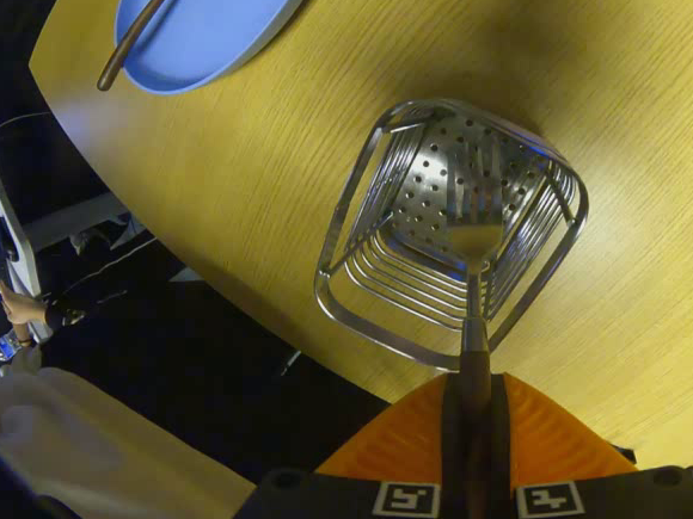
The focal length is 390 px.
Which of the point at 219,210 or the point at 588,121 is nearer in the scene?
the point at 588,121

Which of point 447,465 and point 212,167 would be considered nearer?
point 447,465

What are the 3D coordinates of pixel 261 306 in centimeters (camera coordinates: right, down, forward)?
(-7.6, 4.5, 33.2)

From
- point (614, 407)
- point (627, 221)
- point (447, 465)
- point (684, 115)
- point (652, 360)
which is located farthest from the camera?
point (614, 407)

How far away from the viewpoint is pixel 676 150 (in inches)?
5.88

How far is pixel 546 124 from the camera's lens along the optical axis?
178mm

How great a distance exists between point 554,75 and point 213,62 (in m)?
0.225

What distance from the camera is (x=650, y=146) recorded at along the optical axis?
0.512 ft

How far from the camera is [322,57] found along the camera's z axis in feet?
0.695

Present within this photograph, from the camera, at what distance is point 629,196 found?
0.174 meters

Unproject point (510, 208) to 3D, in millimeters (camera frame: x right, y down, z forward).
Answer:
(91, -33, 203)

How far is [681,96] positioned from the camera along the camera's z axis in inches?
5.28

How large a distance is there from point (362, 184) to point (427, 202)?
0.145 ft

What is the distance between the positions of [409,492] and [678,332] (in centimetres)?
24.9

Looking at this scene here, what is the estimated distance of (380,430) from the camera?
0.351ft

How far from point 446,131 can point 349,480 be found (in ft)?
0.623

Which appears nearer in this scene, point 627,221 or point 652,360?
point 627,221

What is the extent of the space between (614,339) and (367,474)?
0.223m

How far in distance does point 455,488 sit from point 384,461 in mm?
22

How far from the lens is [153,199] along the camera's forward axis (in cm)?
33.1

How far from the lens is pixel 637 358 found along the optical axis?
219 mm

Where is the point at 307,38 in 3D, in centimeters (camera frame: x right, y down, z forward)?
(-3.7, -15.3, 21.0)

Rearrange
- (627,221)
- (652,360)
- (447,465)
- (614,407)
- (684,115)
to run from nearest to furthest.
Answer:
(447,465) → (684,115) → (627,221) → (652,360) → (614,407)
